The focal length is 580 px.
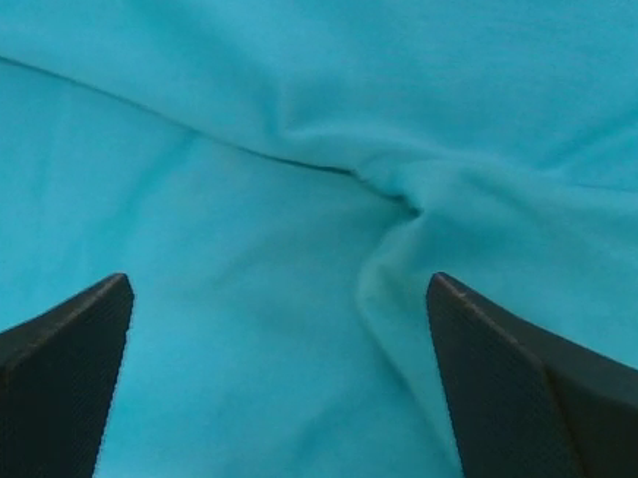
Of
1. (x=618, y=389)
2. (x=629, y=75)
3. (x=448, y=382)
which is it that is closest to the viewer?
(x=618, y=389)

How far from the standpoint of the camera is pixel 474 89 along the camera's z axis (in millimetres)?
199

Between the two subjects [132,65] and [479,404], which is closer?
[479,404]

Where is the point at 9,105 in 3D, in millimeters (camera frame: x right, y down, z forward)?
(-142, -61, 251)

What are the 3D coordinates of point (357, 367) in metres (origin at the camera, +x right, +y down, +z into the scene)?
(0.014, 0.048, 0.220)

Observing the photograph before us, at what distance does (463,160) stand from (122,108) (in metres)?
0.14

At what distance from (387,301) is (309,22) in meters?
0.11

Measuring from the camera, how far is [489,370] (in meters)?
0.11

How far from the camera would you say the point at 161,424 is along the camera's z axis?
0.772ft

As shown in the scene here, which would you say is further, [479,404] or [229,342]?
[229,342]

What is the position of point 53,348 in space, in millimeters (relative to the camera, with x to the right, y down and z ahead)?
(-47, 19, 100)

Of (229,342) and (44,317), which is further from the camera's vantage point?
(229,342)

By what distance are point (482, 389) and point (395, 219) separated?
10.6cm

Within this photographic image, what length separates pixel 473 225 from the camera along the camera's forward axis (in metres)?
0.21

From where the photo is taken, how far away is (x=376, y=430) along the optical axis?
0.22 metres

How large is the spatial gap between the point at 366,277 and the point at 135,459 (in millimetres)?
123

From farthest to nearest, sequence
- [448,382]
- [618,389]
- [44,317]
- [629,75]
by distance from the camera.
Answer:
[629,75]
[448,382]
[44,317]
[618,389]

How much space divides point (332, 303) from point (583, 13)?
0.13 meters

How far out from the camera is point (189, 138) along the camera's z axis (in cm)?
23.3

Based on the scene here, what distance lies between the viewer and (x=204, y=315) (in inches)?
9.15

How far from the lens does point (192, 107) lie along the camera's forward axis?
0.23 m

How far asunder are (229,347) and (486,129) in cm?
12.7

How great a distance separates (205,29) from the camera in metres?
0.22
